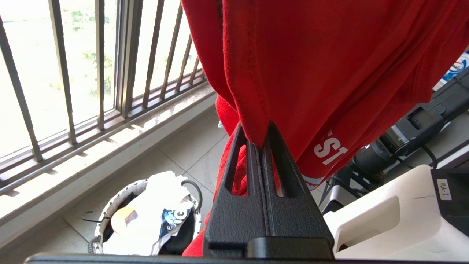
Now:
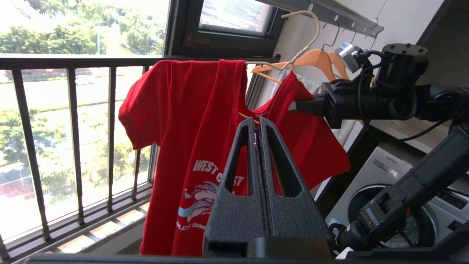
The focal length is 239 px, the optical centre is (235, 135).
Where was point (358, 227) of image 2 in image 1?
[379, 144]
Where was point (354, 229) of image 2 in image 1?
[375, 146]
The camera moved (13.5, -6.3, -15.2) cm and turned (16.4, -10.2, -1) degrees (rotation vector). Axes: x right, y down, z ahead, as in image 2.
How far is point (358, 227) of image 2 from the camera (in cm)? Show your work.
In image 1: (379, 144)
Lens distortion: small
With the camera's turn undone = (379, 144) rotated by (-16.4, 10.2, 1) degrees = (456, 226)
Shift in x = 456 − 358 = 98 px
Pixels from centre = 456 − 235 = 221 px
Depth = (focal length × move right − pixels from centre × move ahead) / shift = (239 × 13.5 − 221 × (-15.2)) / 98 = (3226.5 − (-3359.2)) / 98 = 6585.7 / 98 = 67.2 cm
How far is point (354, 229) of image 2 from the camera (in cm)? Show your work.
In image 1: (375, 146)
Lens distortion: small
With the camera's turn undone = (375, 146) rotated by (-16.4, 10.2, 1) degrees = (451, 228)
Shift in x = 451 − 354 = 97 px
Pixels from centre = 451 − 235 = 216 px
Depth = (focal length × move right − pixels from centre × move ahead) / shift = (239 × 13.5 − 216 × (-15.2)) / 97 = (3226.5 − (-3283.2)) / 97 = 6509.7 / 97 = 67.1 cm
